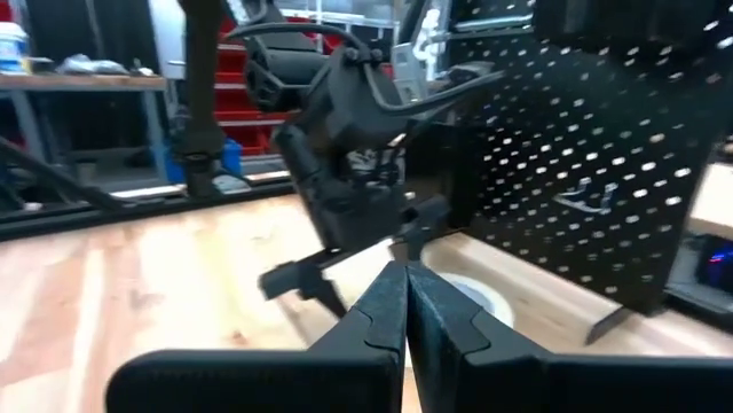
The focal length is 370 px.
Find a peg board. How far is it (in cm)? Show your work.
Position in the image: (609, 116)
Edge pixels: (592, 54), (620, 302)
Size in pixels = √((620 - 592)² + (302 - 54)²) = 250 px
Physical size ≈ 24.8 cm
Depth = focal length · physical size / size in pixels = 370 · 24.8 / 250 = 36.7 cm
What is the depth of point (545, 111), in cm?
40.7
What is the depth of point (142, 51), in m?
3.453
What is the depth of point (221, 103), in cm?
338.4
